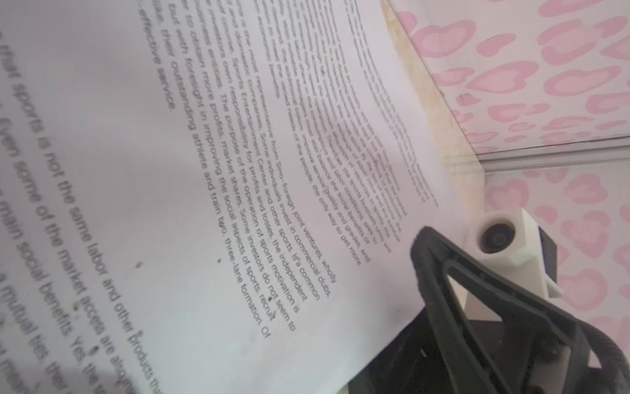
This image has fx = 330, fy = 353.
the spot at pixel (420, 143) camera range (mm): 267
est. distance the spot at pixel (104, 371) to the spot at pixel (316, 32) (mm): 171
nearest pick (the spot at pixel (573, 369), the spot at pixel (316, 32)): spot at pixel (573, 369)
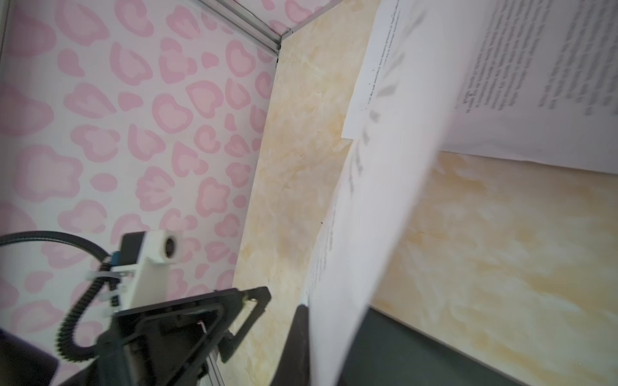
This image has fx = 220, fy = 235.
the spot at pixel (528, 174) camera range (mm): 154
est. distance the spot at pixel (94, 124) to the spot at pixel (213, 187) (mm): 226
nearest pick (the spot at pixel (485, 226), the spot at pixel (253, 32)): spot at pixel (485, 226)
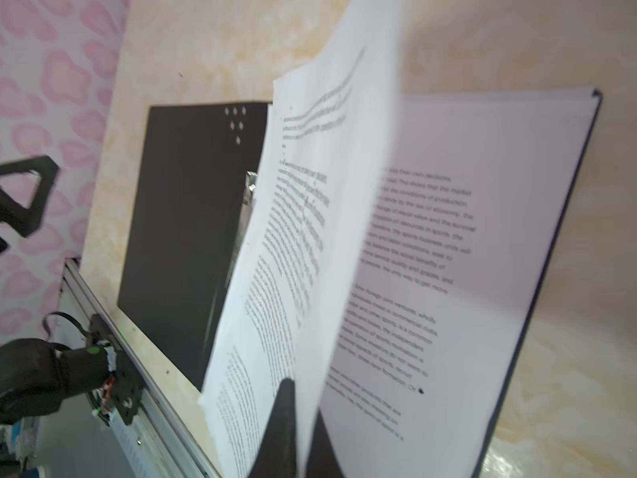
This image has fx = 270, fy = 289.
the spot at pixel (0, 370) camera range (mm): 284
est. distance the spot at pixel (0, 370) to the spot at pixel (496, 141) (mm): 539
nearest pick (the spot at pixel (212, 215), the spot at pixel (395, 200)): spot at pixel (395, 200)
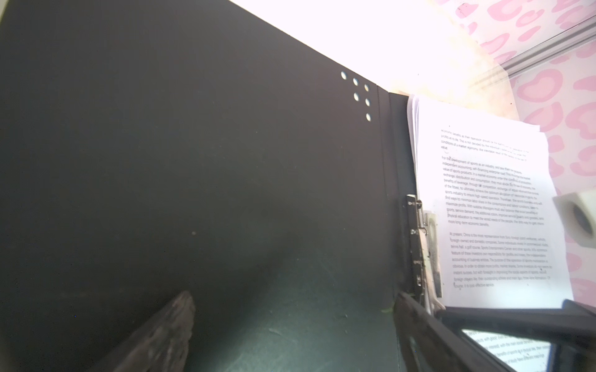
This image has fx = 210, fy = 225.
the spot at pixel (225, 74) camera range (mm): 126
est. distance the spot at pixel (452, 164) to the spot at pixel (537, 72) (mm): 563
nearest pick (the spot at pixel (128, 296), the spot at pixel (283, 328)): spot at pixel (128, 296)
